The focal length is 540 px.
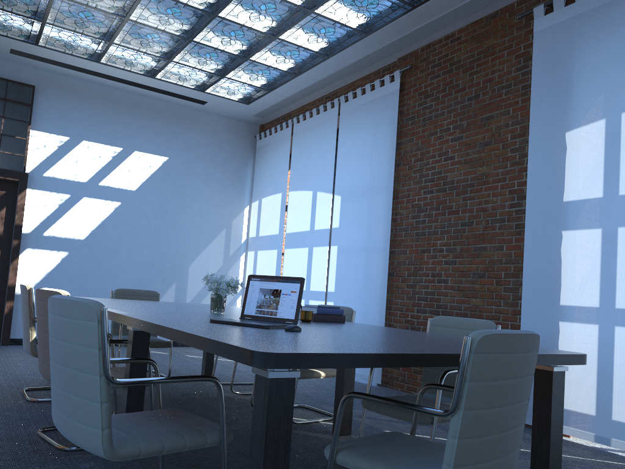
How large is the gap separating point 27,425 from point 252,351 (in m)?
2.68

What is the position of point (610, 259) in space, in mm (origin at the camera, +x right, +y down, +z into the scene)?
(2303, 24, 4185)

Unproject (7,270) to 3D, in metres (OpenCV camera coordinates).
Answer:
(-4.30, 0.21, 7.63)

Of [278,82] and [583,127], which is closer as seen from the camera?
[583,127]

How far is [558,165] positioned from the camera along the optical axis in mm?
4637

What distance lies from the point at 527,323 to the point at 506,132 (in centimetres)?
184

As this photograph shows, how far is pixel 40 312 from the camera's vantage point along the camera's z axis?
332 cm

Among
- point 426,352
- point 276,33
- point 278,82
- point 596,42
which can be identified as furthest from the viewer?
point 278,82

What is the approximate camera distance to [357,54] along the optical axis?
21.9ft

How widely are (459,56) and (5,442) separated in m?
5.40

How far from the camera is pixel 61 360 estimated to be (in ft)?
6.87

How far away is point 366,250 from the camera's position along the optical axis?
6724 millimetres

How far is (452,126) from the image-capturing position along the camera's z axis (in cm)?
582

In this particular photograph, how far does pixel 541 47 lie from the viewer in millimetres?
4901

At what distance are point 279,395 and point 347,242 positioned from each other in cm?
538

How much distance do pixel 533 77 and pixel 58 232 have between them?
6.62 metres

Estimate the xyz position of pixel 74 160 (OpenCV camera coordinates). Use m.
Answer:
(-3.56, -1.43, 8.10)

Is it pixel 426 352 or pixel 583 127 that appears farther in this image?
pixel 583 127

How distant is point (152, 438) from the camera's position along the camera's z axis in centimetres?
210

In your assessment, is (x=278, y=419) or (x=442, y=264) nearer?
(x=278, y=419)

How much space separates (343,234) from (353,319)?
9.07 feet

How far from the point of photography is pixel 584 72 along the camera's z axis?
14.8 feet

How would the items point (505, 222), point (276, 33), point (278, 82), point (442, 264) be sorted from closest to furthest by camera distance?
1. point (505, 222)
2. point (442, 264)
3. point (276, 33)
4. point (278, 82)
